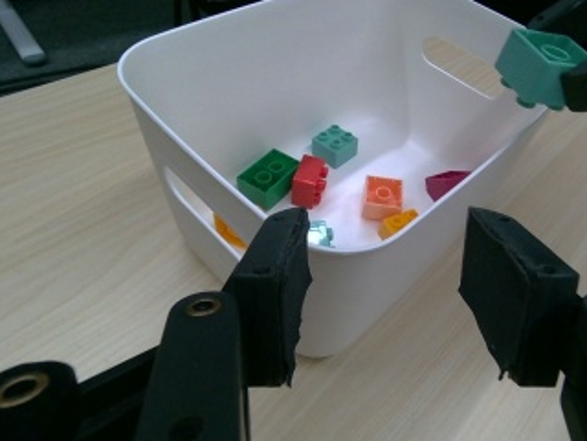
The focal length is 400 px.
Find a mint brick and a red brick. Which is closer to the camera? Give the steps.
Mint brick: pixel (334, 144), depth ≈ 36.7 cm
Red brick: pixel (309, 180), depth ≈ 32.0 cm
Compare the depths: 32.0 < 36.7
Answer: red brick
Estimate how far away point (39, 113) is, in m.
0.375
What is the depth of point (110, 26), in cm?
159.6
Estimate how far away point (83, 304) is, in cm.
27.2
